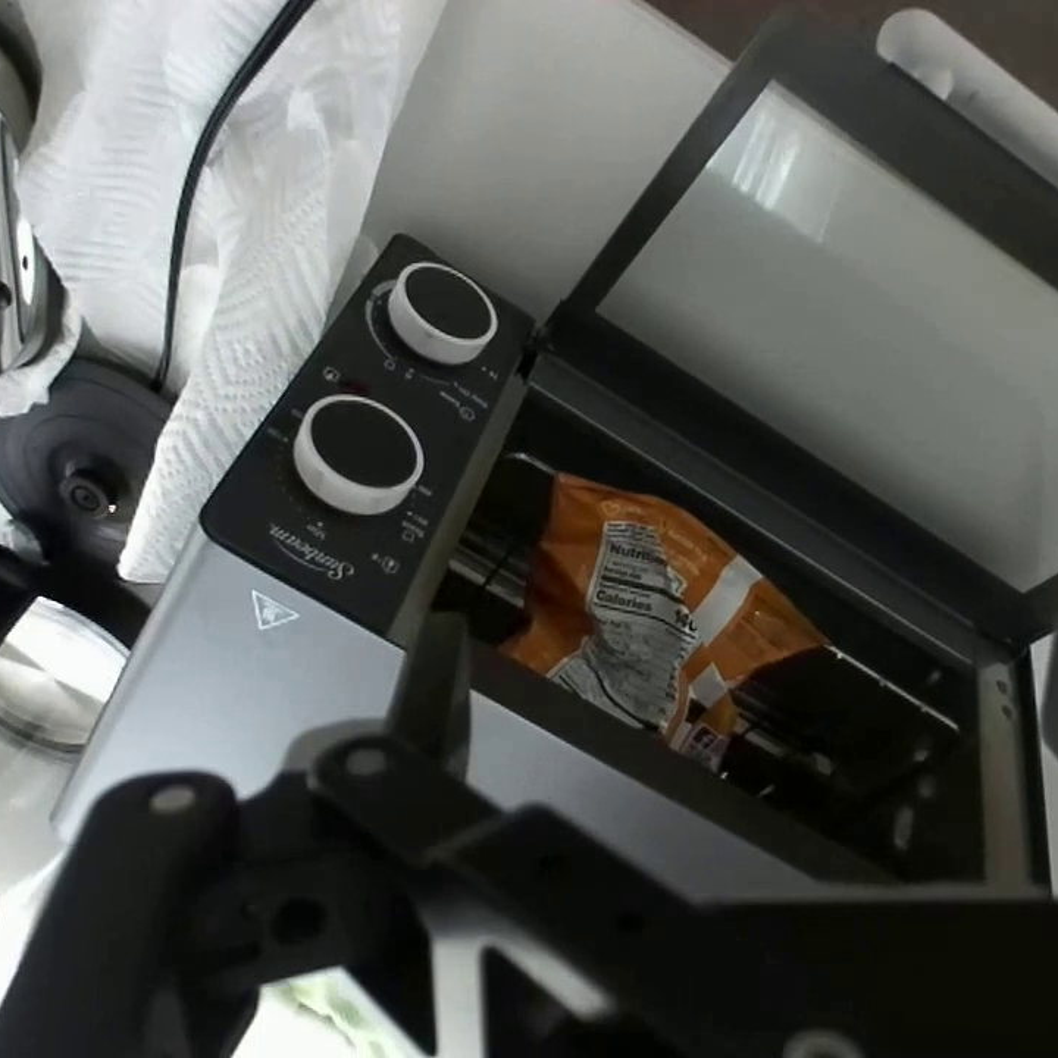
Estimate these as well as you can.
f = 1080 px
Prompt: In this photo, which way must the knob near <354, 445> travel vertically to reach the orange bag near <661, 619>: up or down?
Response: down

Prompt: The knob stays where it is. Does the orange bag near <661, 619> need to be moved left or right to reach it?
Response: left

Prompt: At a 6 centimetres opening, is the knob narrow enough for the gripper fingers? Answer yes or no.
Response: Yes.

